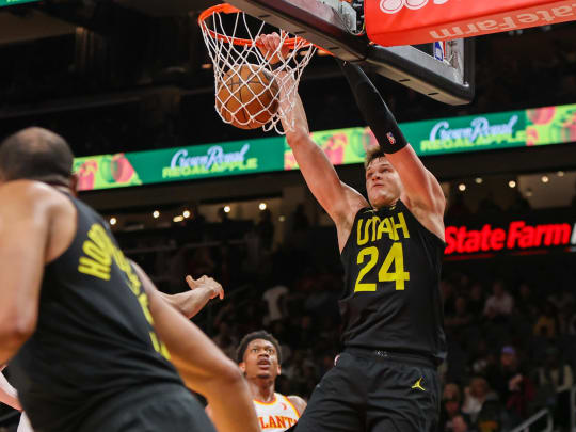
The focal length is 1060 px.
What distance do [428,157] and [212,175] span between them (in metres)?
3.67

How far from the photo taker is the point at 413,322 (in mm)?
4662

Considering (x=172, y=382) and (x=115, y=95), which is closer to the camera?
(x=172, y=382)

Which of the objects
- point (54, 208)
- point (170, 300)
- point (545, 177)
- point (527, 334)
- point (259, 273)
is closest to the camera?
point (54, 208)

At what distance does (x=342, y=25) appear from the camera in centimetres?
521

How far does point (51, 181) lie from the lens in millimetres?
2632

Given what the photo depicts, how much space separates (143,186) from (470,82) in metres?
13.2

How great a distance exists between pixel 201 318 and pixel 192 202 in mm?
4958

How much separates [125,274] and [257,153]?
14823 mm

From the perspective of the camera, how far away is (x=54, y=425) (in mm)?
2568

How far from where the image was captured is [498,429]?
12566 millimetres

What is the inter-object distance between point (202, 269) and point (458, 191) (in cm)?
543

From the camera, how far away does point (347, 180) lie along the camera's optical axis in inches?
828

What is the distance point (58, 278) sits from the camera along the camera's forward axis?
98.2 inches

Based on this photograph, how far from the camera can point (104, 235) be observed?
8.59 feet

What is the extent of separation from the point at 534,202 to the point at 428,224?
19.4 meters

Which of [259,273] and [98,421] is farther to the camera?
[259,273]

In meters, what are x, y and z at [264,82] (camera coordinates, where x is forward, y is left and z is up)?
(5.68, 0.13, 0.71)

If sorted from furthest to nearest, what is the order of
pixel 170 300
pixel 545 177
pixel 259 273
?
pixel 545 177
pixel 259 273
pixel 170 300

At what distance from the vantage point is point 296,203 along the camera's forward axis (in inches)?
908

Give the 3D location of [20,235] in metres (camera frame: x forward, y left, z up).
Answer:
(2.38, 0.60, -0.04)

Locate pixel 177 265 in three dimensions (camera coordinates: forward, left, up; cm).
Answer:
(1951, 204, -90)

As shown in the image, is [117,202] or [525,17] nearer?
[525,17]
